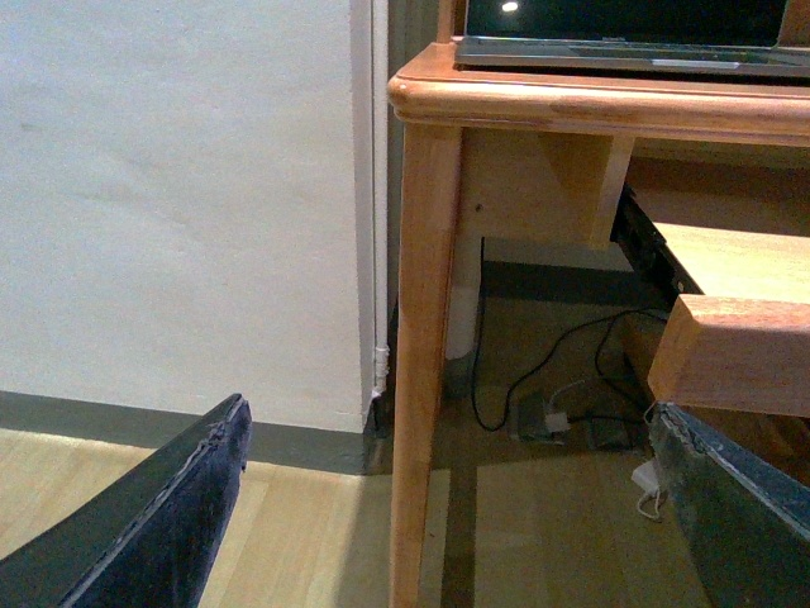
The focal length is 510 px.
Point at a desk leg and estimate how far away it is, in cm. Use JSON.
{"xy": [432, 170], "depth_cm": 33.8}
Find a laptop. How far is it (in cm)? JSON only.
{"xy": [685, 37], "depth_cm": 50.2}
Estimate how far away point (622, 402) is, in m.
1.185
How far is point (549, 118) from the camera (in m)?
0.299
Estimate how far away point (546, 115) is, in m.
0.299
